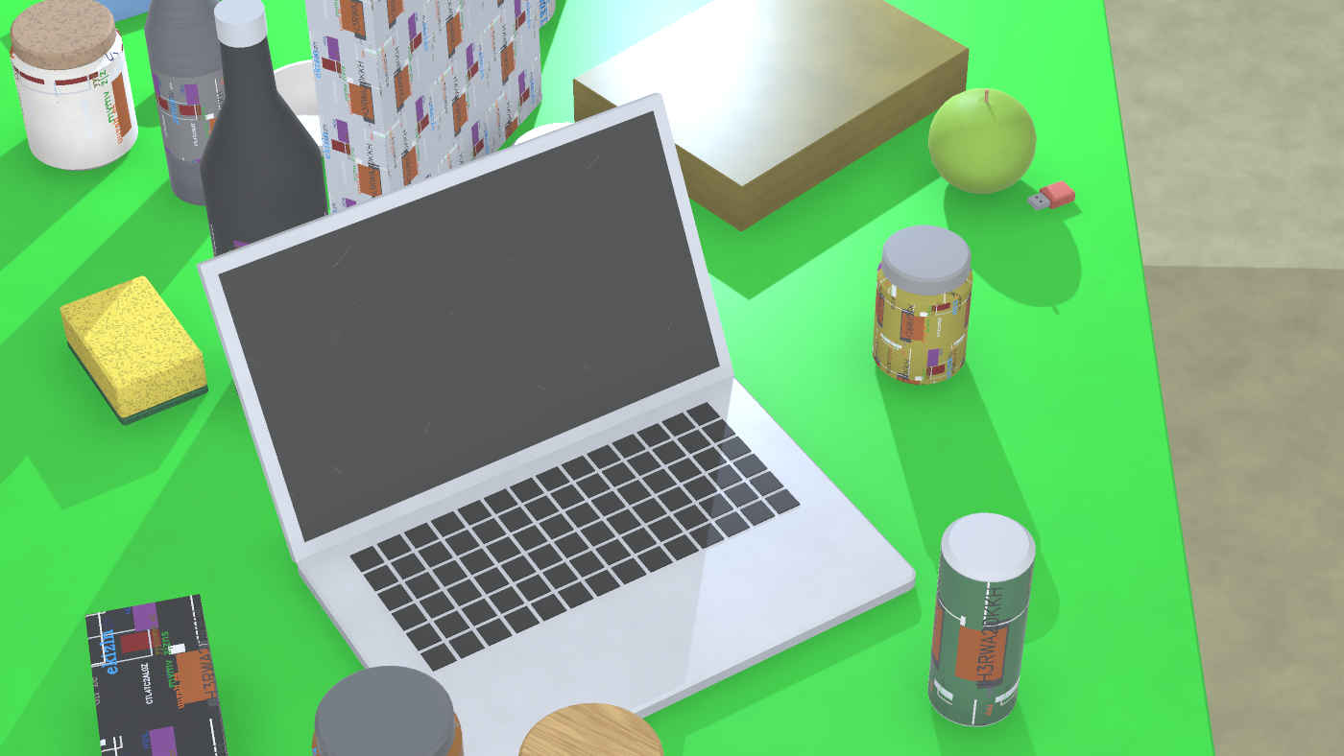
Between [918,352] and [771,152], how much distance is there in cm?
22.6

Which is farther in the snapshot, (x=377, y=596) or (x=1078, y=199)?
(x=1078, y=199)

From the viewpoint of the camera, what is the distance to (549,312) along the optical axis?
5.549 feet

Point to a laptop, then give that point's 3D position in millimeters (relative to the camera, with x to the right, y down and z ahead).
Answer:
(534,437), at (-89, 38, 1702)

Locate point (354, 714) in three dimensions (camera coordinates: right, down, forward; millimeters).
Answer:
(-166, 176, 1379)

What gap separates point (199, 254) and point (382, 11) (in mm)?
255

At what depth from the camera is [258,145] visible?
1.62 meters

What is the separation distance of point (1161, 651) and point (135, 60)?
0.94m

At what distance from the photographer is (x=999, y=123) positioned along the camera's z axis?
6.150ft

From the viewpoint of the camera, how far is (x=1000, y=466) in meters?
1.72

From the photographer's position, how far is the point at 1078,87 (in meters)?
2.02

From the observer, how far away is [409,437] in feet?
5.45

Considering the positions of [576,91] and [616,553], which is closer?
[616,553]

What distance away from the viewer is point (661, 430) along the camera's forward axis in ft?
5.66

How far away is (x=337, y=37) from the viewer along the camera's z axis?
1754 mm

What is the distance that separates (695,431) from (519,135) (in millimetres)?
357

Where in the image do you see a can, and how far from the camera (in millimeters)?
[980, 618], 1487 millimeters

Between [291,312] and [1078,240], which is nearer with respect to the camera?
[291,312]

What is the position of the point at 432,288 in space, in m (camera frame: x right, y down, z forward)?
(-0.150, -0.056, 1.650)
